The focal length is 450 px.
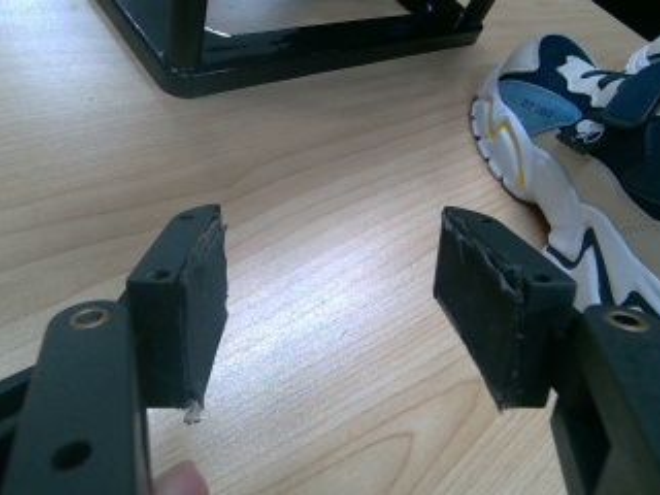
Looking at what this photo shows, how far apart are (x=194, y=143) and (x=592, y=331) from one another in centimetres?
17.5

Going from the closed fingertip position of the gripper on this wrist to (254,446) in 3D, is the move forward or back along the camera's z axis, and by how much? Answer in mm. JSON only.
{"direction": "forward", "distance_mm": 24}

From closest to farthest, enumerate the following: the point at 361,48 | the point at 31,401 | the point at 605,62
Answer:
the point at 31,401, the point at 361,48, the point at 605,62

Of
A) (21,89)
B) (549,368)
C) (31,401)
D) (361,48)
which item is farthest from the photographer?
(361,48)

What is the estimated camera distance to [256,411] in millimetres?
143

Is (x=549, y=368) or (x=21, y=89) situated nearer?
(x=549, y=368)

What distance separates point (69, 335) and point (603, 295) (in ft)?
0.685

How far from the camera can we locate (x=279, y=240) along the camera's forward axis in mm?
185

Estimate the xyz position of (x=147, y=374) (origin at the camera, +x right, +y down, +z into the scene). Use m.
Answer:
(-0.033, 0.023, 0.078)

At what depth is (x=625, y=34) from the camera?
0.504m

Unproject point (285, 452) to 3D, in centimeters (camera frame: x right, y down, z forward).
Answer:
(-1.4, 6.4, 13.8)

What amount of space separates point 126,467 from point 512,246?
0.077 metres

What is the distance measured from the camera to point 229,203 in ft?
0.614

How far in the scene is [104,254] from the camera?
155 millimetres

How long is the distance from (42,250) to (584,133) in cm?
23.3

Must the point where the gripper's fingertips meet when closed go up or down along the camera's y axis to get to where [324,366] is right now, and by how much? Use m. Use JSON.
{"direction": "down", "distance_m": 0.040}

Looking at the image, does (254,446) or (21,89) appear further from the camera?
(21,89)

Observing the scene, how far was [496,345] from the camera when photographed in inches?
3.47

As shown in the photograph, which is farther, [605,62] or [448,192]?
[605,62]

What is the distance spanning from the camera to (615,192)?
203mm

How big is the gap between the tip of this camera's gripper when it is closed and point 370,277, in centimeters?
8.0

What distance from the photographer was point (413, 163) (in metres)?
0.244

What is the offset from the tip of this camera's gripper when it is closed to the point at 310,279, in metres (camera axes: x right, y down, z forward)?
(-0.011, 0.011, 0.067)

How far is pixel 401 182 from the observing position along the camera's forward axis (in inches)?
9.13

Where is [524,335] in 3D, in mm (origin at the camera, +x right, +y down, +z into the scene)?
(34, 15, 81)

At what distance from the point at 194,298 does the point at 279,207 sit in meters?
0.116
